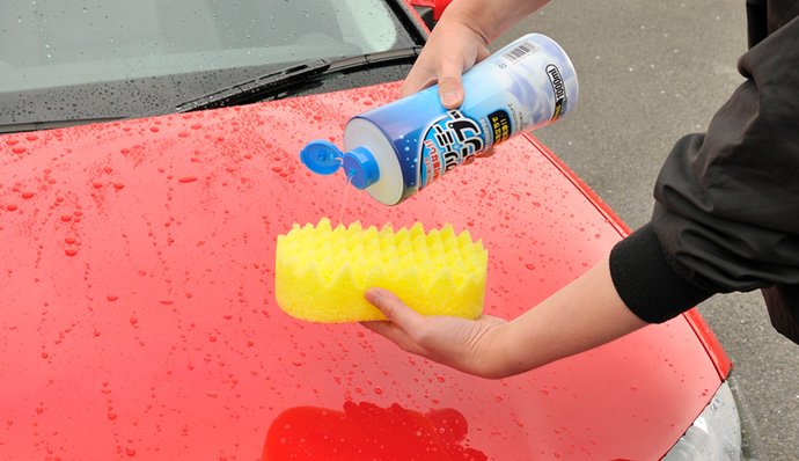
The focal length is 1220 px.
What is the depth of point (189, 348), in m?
1.127
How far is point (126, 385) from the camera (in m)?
1.089
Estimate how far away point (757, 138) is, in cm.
95.2
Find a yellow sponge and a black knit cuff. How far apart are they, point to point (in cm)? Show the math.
Yellow sponge: at (376, 262), depth: about 114.4 cm
Black knit cuff: at (651, 279), depth: about 103.7 cm
Gap across the image: about 23.5 cm
Depth gap = 114.4 - 103.7 = 10.7 cm
Straight-line distance = sqrt(gap across the image^2 + depth gap^2) = sqrt(23.5^2 + 10.7^2) = 25.8 cm
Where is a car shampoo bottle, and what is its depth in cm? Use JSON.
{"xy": [451, 133], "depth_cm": 115.8}
